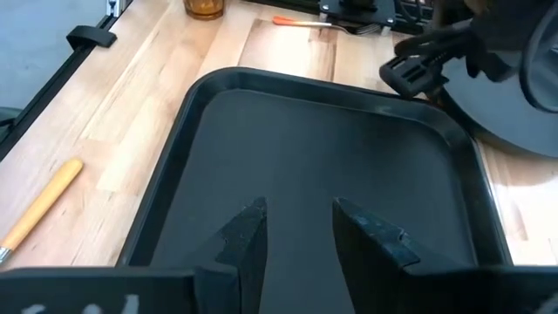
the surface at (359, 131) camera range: 35.7 centimetres
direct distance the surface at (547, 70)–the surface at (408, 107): 27.2 centimetres
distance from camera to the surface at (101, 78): 36.1 centimetres
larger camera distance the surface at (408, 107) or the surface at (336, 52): The surface at (336, 52)
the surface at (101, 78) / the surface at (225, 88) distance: 16.0 centimetres
